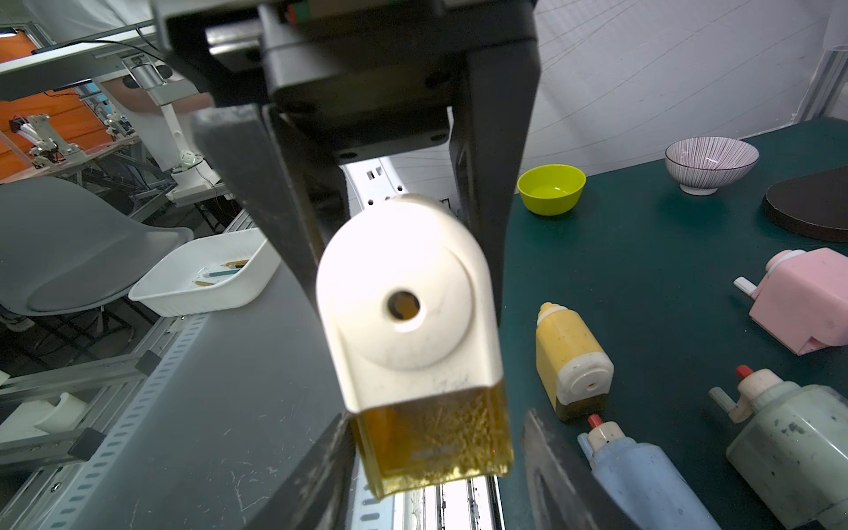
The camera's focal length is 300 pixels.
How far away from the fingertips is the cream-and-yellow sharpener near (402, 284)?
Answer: 5.1 cm.
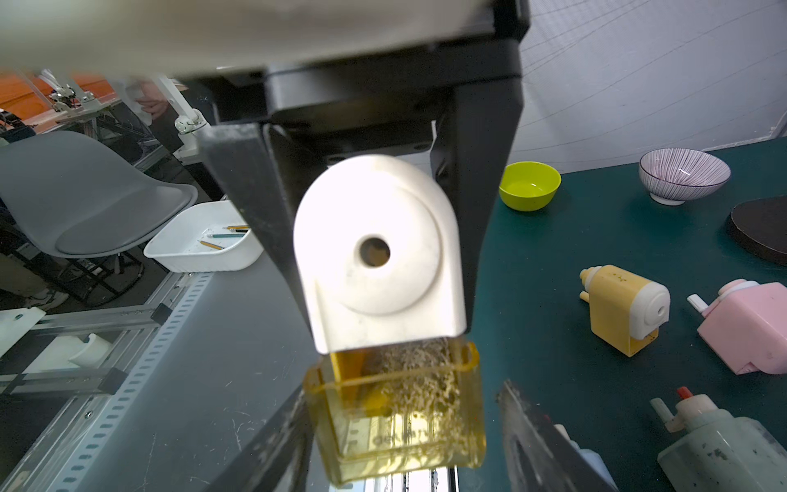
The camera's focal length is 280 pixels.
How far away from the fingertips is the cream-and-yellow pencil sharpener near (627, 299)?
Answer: 30.9 cm.
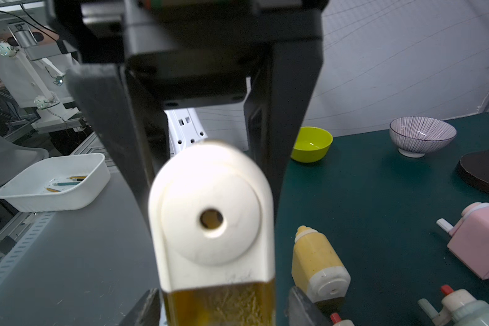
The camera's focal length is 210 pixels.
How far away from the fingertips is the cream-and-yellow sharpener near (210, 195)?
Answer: 5.4 cm.
